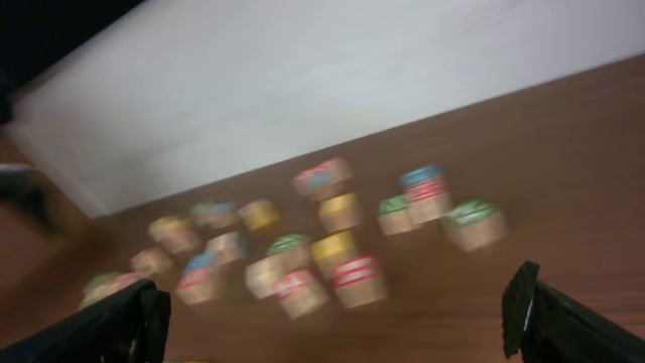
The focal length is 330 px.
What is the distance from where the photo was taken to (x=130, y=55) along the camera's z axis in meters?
0.669

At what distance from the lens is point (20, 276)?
2.699 ft

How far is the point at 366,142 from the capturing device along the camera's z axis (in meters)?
0.615

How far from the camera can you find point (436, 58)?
0.533 meters

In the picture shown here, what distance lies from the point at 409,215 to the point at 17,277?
3.276 feet

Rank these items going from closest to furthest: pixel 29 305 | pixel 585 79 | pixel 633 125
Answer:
pixel 633 125 → pixel 585 79 → pixel 29 305

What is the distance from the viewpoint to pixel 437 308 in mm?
272

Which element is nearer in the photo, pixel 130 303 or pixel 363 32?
pixel 130 303

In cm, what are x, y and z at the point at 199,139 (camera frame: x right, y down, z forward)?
(-27.5, -9.3, 74.4)

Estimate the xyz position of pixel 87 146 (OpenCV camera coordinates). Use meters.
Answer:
(-0.604, -0.088, 0.843)

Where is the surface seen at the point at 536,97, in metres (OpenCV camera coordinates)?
(0.327, -0.125, 0.488)

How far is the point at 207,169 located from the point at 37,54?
0.464 metres

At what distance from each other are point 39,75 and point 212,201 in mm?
536

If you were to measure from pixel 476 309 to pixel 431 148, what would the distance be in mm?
283

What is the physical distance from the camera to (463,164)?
16.78 inches

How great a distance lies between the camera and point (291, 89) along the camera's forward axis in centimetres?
62.1

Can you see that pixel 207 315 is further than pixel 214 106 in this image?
No

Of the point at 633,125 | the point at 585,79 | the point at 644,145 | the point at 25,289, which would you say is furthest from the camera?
the point at 25,289

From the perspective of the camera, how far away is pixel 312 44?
0.565 m

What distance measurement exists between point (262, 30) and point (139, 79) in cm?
31.2

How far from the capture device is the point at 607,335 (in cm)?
6.1

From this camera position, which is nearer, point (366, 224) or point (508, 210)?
point (508, 210)

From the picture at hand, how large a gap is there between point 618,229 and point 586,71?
1.142 ft
